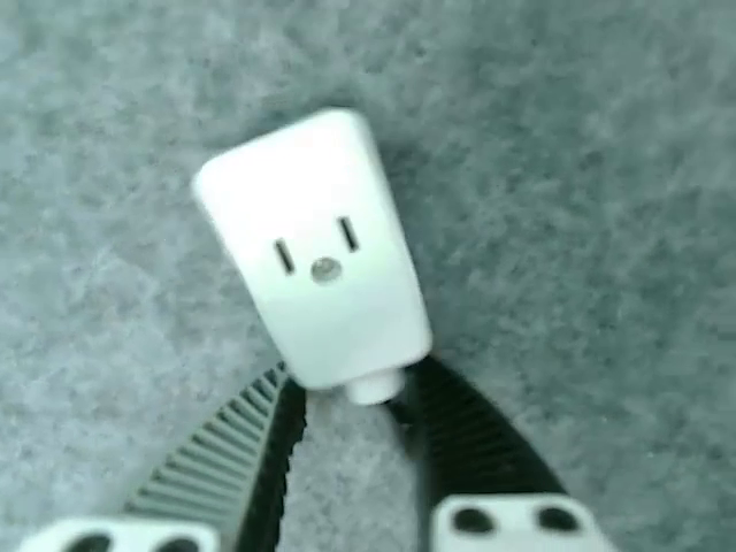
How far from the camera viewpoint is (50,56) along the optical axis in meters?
0.098

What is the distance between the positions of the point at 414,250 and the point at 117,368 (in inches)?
2.87

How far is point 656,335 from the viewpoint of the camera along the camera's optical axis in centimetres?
12.1

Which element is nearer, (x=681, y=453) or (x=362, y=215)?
(x=362, y=215)

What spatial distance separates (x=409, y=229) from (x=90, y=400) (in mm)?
85

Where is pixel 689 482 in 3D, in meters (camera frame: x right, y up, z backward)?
(0.084, -0.054, -0.136)

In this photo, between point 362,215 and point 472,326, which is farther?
point 472,326

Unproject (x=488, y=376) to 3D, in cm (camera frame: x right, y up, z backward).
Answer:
(2.9, -2.4, -12.3)

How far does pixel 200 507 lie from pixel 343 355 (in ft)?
0.116

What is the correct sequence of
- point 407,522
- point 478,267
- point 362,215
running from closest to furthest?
point 362,215 < point 478,267 < point 407,522

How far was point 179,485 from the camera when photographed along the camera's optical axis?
0.271ft

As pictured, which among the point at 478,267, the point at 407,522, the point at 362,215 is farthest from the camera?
the point at 407,522

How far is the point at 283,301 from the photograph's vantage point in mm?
94

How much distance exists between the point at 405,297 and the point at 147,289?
58mm

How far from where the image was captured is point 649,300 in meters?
0.118

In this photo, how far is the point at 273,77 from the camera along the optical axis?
10.0cm

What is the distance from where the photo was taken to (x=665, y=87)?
10.3 cm

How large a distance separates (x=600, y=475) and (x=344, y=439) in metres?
0.067

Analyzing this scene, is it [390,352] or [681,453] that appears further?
[681,453]

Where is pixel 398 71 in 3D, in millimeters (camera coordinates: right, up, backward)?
(6, 39, -100)

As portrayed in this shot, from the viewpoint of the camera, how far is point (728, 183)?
0.109 m

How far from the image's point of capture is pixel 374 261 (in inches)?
3.64

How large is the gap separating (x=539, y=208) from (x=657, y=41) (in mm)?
38
